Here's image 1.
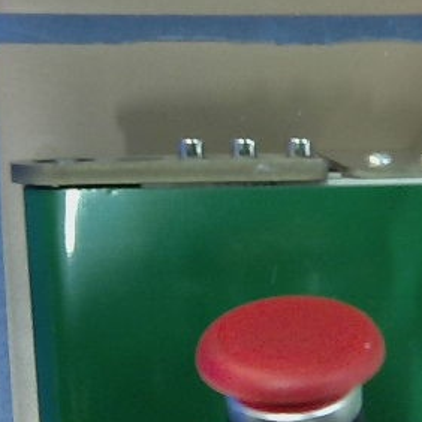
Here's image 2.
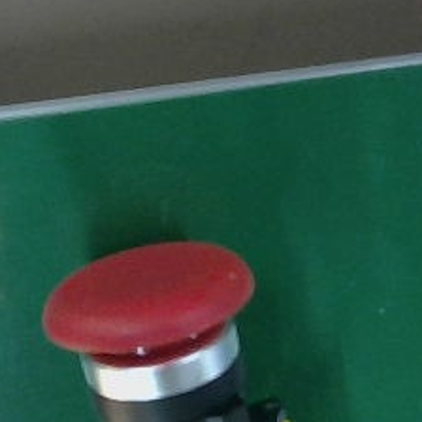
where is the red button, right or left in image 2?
left
